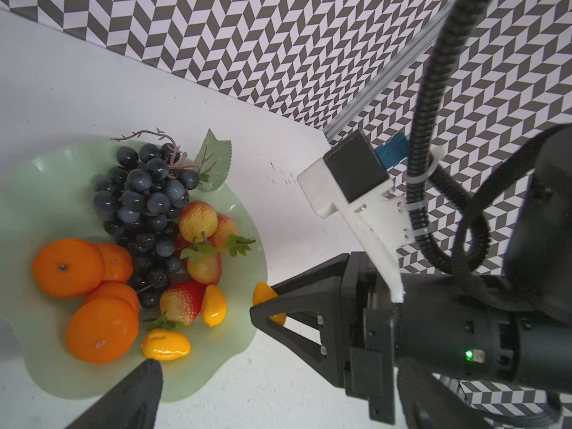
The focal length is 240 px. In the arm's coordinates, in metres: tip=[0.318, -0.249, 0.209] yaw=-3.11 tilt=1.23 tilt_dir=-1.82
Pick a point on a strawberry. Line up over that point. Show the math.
Strawberry: pixel (181, 299)
Where the gripper would land: (137, 397)
Error right in the picture ~ 0.008 m
Error up in the picture ~ 0.071 m
Picture right, in the arm's axes = (cos(yaw), sin(yaw)) = (cos(-3.11), sin(-3.11)) = (-1.000, -0.032)
Picture up, in the arm's axes = (-sin(yaw), cos(yaw)) = (0.032, -1.000)
Move = error right * picture right + error up * picture up = 0.008 * (-1.000, -0.032) + 0.071 * (0.032, -1.000) = (-0.006, -0.071) m
Goal = tip + move = (0.318, -0.249) + (-0.006, -0.071) = (0.312, -0.320) m
Length of the move = sqrt((-0.006)**2 + (-0.071)**2) = 0.071 m
Lined up to begin with (within 0.02 m)? 0.071 >= 0.02, so no
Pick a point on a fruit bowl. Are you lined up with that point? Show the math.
Fruit bowl: pixel (45, 211)
Where the gripper would land: (137, 397)
Error right in the picture ~ -0.115 m
Error up in the picture ~ 0.106 m
Picture right, in the arm's axes = (cos(yaw), sin(yaw)) = (cos(-3.11), sin(-3.11)) = (-1.000, -0.032)
Picture up, in the arm's axes = (-sin(yaw), cos(yaw)) = (0.032, -1.000)
Move = error right * picture right + error up * picture up = -0.115 * (-1.000, -0.032) + 0.106 * (0.032, -1.000) = (0.118, -0.102) m
Goal = tip + move = (0.318, -0.249) + (0.118, -0.102) = (0.436, -0.351) m
Length of the move = sqrt(0.118**2 + (-0.102)**2) = 0.156 m
Lined up (within 0.02 m)? 0.156 >= 0.02, so no
